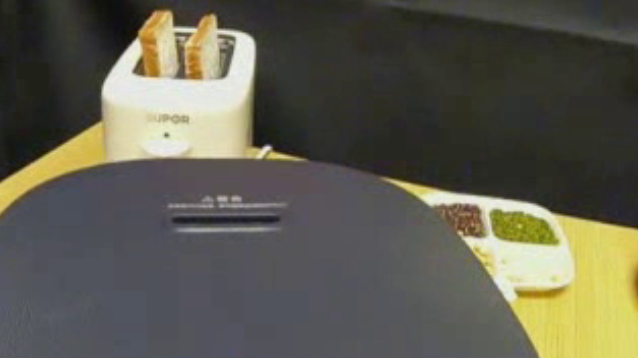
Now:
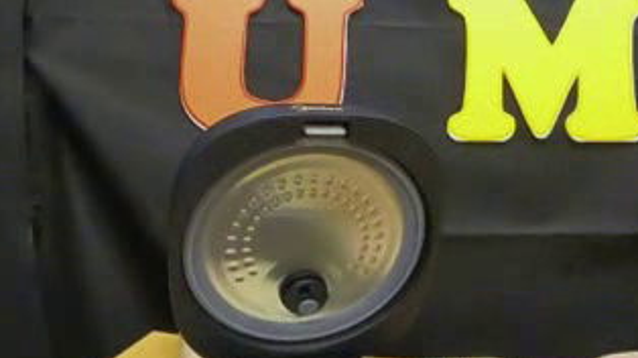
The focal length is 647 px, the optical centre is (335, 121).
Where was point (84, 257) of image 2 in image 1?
[47, 12]
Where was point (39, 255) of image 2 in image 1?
[2, 26]
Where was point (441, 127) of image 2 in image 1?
out of view
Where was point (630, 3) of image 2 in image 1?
out of view
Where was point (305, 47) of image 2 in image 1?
out of view
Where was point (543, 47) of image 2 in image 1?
out of view
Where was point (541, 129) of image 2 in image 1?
out of view
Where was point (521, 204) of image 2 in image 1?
out of view
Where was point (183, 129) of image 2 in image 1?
out of view
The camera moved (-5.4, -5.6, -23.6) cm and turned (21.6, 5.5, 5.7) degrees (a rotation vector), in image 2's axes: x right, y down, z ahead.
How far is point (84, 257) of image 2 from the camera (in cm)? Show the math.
In image 1: (47, 12)
Lens distortion: too large to triangulate
Estimated depth ≈ 104.7 cm
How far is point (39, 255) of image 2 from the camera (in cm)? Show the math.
In image 1: (2, 26)
Lens distortion: too large to triangulate
Estimated depth ≈ 104.7 cm
